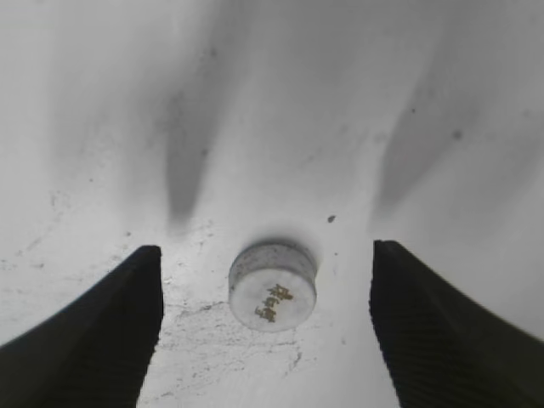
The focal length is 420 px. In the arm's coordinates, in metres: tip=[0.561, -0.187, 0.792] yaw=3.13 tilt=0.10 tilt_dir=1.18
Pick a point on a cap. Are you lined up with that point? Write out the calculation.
Cap: pixel (272, 286)
Where the gripper would land: (270, 252)
Offset right in the image ≈ 0.001 m
Offset up in the image ≈ -0.010 m
Image right, in the arm's axes = (cos(yaw), sin(yaw)) = (cos(3.13), sin(3.13)) = (-1.000, 0.012)
Image up, in the arm's axes = (-sin(yaw), cos(yaw)) = (-0.012, -1.000)
Move = offset right × image right + offset up × image up = 0.001 × (-1.000, 0.012) + (-0.010) × (-0.012, -1.000) = (-0.001, 0.010) m
Goal = tip + move = (0.561, -0.187) + (-0.001, 0.010) = (0.560, -0.177) m
Length of the move = √((-0.001)² + 0.010²) = 0.010 m
Lined up (within 0.02 m)? 0.010 < 0.02, so yes
